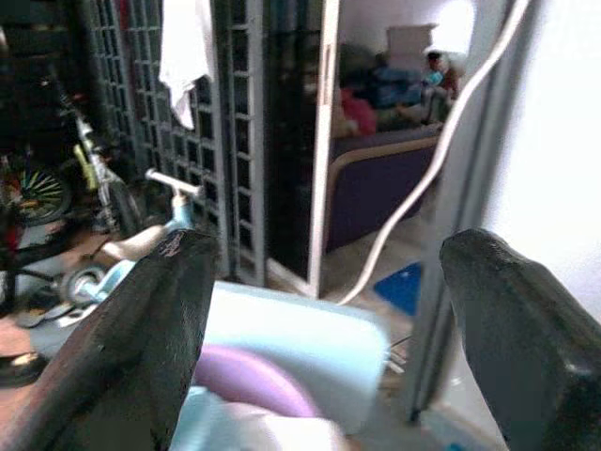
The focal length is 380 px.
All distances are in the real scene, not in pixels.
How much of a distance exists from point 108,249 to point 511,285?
1355 mm

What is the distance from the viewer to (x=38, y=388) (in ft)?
0.18

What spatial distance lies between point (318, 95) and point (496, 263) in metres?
1.11

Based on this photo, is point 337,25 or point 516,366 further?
point 337,25

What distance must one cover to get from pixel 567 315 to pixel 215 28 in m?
1.30

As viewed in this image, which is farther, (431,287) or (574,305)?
(431,287)

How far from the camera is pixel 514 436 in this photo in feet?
0.24

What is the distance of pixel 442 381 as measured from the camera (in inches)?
36.76

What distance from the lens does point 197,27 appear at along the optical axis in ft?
4.01

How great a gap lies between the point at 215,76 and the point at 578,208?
105.5 cm

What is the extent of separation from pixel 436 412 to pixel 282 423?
74.4 centimetres

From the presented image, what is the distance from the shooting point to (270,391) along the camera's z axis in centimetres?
41.7

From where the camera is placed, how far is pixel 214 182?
1421 mm

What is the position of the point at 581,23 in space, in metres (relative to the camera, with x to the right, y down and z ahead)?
(0.411, -0.287, 0.558)

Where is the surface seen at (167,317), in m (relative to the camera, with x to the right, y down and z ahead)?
(-0.024, 0.018, 0.069)

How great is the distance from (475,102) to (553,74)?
11.7cm

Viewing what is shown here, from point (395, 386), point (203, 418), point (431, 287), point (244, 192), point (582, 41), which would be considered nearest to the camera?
point (203, 418)

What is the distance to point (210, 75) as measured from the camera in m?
1.24

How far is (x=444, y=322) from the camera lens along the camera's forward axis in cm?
84.2

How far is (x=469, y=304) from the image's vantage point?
0.09 metres

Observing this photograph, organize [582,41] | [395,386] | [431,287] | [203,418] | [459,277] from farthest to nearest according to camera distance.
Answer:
[395,386] → [431,287] → [582,41] → [203,418] → [459,277]

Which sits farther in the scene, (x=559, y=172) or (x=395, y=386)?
(x=395, y=386)

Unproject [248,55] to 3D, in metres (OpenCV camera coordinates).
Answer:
(-0.159, -0.499, 1.156)
